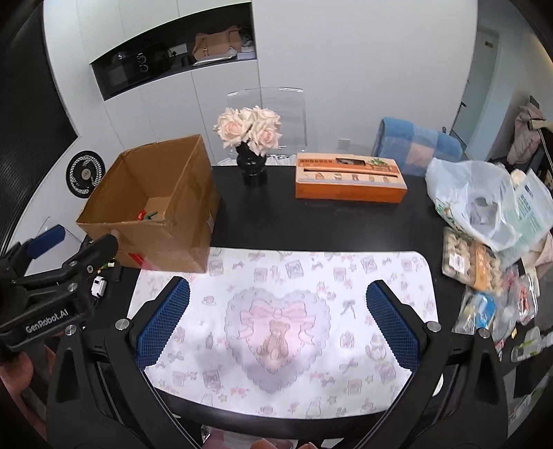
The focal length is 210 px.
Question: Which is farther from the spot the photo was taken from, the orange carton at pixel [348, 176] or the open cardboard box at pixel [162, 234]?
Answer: The orange carton.

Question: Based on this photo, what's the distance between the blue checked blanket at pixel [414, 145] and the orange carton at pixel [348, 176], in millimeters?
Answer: 447 mm.

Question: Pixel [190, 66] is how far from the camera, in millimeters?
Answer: 1098 mm.

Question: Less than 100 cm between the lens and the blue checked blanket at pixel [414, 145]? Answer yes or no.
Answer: Yes.

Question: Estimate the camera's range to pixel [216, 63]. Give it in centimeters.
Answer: 100 cm.

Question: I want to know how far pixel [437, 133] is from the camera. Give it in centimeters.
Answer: 67 cm.

